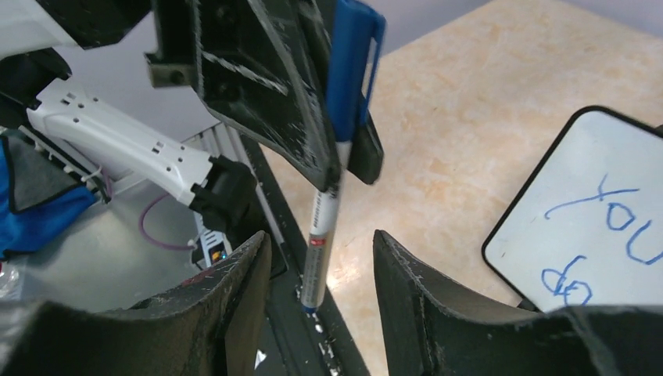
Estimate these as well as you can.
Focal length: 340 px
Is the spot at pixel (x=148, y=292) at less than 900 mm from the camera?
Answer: Yes
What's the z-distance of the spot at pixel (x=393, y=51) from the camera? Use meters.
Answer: Approx. 0.804 m
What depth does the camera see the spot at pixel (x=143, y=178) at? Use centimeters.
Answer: Approx. 70.7 cm
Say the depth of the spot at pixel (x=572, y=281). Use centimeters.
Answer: Approx. 33.8 cm
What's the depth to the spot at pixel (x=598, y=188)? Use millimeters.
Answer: Approx. 310 mm
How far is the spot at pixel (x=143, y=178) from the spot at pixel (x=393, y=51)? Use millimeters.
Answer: Approx. 632 mm
